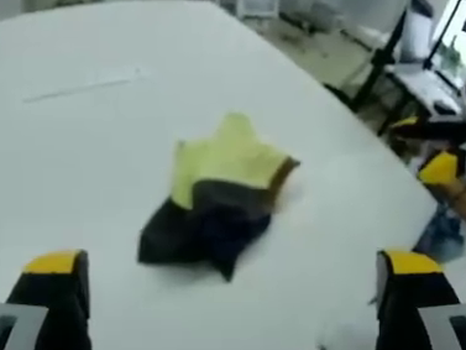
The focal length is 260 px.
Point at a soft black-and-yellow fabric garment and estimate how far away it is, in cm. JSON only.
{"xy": [228, 175], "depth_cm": 30.0}
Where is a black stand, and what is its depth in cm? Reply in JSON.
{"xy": [385, 56], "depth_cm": 70.0}
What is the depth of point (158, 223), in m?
0.295
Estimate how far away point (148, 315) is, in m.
0.228
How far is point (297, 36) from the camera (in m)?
3.491
